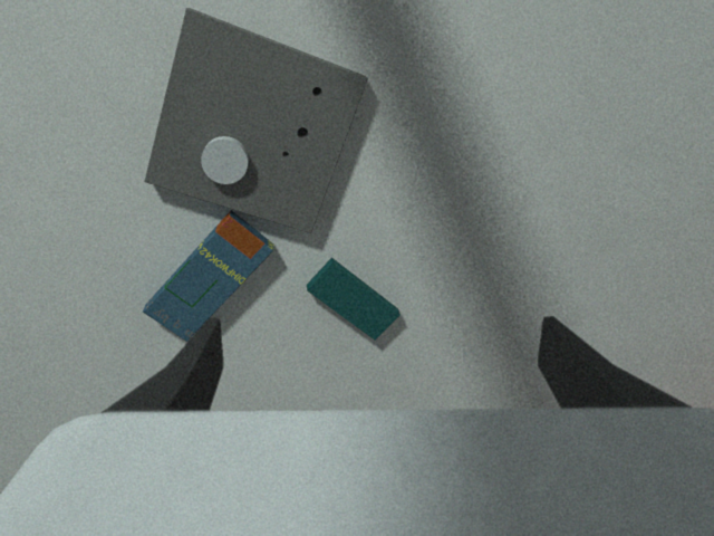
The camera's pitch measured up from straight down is 26°.
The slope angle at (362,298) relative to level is 0°.
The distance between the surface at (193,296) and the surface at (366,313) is 5 inches.
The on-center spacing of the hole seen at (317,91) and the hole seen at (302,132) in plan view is 1 inch.
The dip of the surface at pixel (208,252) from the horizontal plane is 1°.
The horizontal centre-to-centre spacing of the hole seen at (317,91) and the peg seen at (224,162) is 3 inches.
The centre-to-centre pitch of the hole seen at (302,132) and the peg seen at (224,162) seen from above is 2 inches.
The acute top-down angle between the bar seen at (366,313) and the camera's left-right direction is 42°.
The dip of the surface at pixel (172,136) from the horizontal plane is 0°.
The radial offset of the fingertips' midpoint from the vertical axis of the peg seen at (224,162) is 3 inches.
